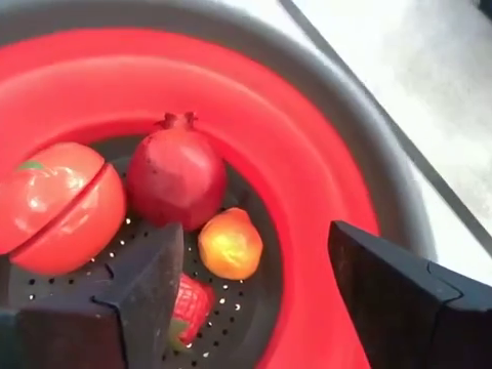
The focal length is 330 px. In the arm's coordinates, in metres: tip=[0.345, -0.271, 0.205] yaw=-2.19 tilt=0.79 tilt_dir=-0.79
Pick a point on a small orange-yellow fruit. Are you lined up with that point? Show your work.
Small orange-yellow fruit: pixel (231, 244)
Spot straight below the gripper: (238, 264)
Gap right in the image ≈ -0.004 m
Gap up in the image ≈ 0.008 m
Image right, in the arm's axes = (cos(yaw), sin(yaw)) = (cos(-2.19), sin(-2.19)) = (-0.580, -0.814)
Image up, in the arm's axes = (-sin(yaw), cos(yaw)) = (0.814, -0.580)
Move = gap right × image right + gap up × image up = -0.004 × (-0.580, -0.814) + 0.008 × (0.814, -0.580) = (0.009, -0.001) m
Goal = tip + move = (0.345, -0.271) + (0.009, -0.001) = (0.354, -0.272) m
Length of the move = √(0.009² + (-0.001)²) = 0.009 m
Lined up (within 0.02 m)? 0.009 < 0.02, so yes
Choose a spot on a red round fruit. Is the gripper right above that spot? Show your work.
Red round fruit: pixel (49, 209)
Spot straight below the gripper: (238, 264)
Gap right in the image ≈ -0.075 m
Gap up in the image ≈ 0.014 m
Image right, in the arm's axes = (cos(yaw), sin(yaw)) = (cos(-2.19), sin(-2.19)) = (-0.580, -0.814)
Image up, in the arm's axes = (-sin(yaw), cos(yaw)) = (0.814, -0.580)
Move = gap right × image right + gap up × image up = -0.075 × (-0.580, -0.814) + 0.014 × (0.814, -0.580) = (0.055, 0.053) m
Goal = tip + move = (0.345, -0.271) + (0.055, 0.053) = (0.400, -0.218) m
Length of the move = √(0.055² + 0.053²) = 0.076 m
Lined up (within 0.02 m)? 0.076 ≥ 0.02, so no
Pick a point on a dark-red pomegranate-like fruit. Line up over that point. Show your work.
Dark-red pomegranate-like fruit: pixel (174, 176)
Spot straight below the gripper: (238, 264)
Gap right in the image ≈ -0.030 m
Gap up in the image ≈ 0.032 m
Image right, in the arm's axes = (cos(yaw), sin(yaw)) = (cos(-2.19), sin(-2.19)) = (-0.580, -0.814)
Image up, in the arm's axes = (-sin(yaw), cos(yaw)) = (0.814, -0.580)
Move = gap right × image right + gap up × image up = -0.030 × (-0.580, -0.814) + 0.032 × (0.814, -0.580) = (0.043, 0.006) m
Goal = tip + move = (0.345, -0.271) + (0.043, 0.006) = (0.388, -0.265) m
Length of the move = √(0.043² + 0.006²) = 0.043 m
Lined up already (within 0.02 m)? 0.043 ≥ 0.02, so no
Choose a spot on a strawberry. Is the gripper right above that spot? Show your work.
Strawberry: pixel (188, 305)
Spot straight below the gripper: (238, 264)
Gap right in the image ≈ -0.021 m
Gap up in the image ≈ -0.017 m
Image right, in the arm's axes = (cos(yaw), sin(yaw)) = (cos(-2.19), sin(-2.19)) = (-0.580, -0.814)
Image up, in the arm's axes = (-sin(yaw), cos(yaw)) = (0.814, -0.580)
Move = gap right × image right + gap up × image up = -0.021 × (-0.580, -0.814) + (-0.017) × (0.814, -0.580) = (-0.002, 0.027) m
Goal = tip + move = (0.345, -0.271) + (-0.002, 0.027) = (0.343, -0.244) m
Length of the move = √((-0.002)² + 0.027²) = 0.027 m
Lined up (within 0.02 m)? 0.027 ≥ 0.02, so no
